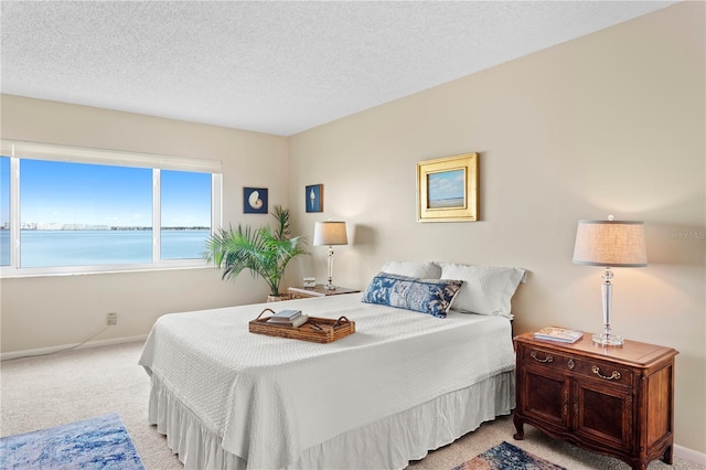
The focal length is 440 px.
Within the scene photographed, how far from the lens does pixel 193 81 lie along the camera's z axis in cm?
367

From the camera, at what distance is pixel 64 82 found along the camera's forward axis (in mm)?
3723

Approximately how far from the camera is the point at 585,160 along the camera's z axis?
284cm

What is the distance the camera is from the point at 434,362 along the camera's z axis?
246 centimetres

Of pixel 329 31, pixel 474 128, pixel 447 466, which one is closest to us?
pixel 447 466

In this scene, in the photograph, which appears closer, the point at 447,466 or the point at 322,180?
the point at 447,466

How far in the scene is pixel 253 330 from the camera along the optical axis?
2496 millimetres

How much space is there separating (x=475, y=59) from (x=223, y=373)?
2.72m

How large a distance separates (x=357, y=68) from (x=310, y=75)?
41cm

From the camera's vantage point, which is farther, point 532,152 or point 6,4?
point 532,152

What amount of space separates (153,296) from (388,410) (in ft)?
12.0

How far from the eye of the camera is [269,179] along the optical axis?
5809 millimetres

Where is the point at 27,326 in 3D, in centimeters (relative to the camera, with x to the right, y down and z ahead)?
(-317, 89, 424)

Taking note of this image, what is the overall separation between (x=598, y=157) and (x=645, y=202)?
1.33 ft

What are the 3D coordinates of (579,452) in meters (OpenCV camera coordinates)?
(1.30, 1.25, 2.49)

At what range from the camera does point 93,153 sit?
4.53m

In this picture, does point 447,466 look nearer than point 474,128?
Yes

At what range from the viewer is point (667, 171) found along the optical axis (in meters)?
2.47

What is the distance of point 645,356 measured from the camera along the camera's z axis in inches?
87.3

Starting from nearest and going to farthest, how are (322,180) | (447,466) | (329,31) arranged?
1. (447,466)
2. (329,31)
3. (322,180)

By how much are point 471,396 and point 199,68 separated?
306cm

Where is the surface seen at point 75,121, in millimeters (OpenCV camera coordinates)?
(-2815, -1147, 4426)

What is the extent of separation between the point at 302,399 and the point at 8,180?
13.5ft
